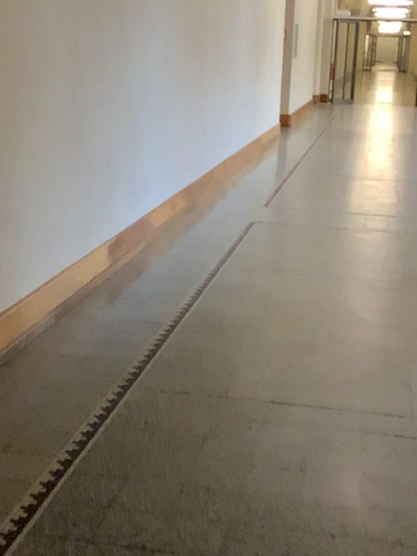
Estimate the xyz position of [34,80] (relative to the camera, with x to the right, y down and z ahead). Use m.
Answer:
(-0.83, -0.95, 4.32)

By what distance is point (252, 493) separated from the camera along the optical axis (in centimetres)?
310

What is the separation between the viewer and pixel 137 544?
279 centimetres

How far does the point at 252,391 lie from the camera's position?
3984 millimetres

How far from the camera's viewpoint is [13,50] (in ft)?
13.4

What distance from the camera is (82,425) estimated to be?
3581 millimetres

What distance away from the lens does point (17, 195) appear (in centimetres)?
428

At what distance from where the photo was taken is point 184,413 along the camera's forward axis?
374cm

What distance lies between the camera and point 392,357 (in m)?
4.43

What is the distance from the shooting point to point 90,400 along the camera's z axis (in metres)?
3.84
